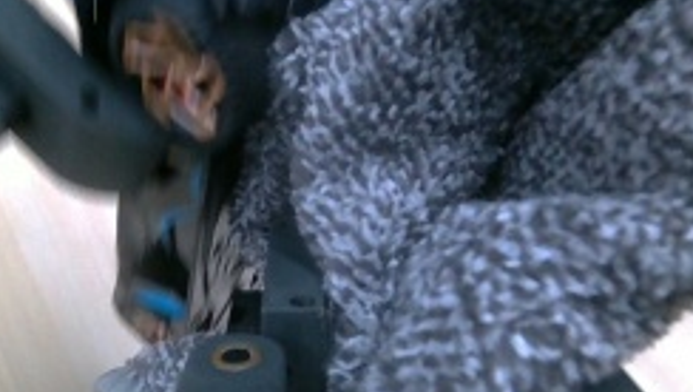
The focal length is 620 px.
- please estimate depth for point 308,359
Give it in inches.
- The camera is 3.1 inches from point 308,359.
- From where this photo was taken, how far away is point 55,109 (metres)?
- It's about 0.085 metres away.
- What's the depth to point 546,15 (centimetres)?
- Approximately 7.7 centimetres.
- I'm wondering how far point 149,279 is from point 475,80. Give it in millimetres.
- approx 89 millimetres
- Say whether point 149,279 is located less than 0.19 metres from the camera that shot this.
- yep
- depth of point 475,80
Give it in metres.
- The camera is 0.081 metres from point 475,80.
